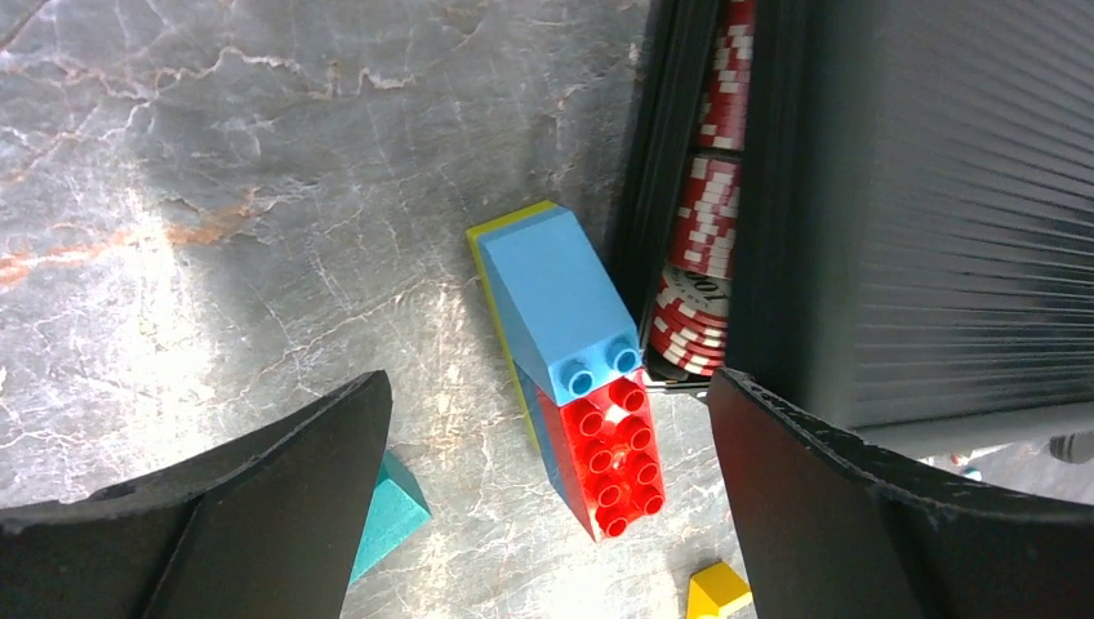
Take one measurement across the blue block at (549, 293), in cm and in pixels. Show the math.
Actual size ≈ 5.9 cm
Opposite edges: (514, 223), (597, 388)
Size in the image = √((597 - 514)² + (388 - 223)²) = 185 px
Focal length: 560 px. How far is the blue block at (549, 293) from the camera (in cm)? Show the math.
Distance = focal length · actual size / size in the image = 560 · 5.9 / 185 = 17.9 cm
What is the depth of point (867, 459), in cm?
8.5
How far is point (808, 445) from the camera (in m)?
0.09
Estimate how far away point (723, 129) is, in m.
0.17
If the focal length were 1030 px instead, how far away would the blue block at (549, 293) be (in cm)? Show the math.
Distance = focal length · actual size / size in the image = 1030 · 5.9 / 185 = 32.8 cm
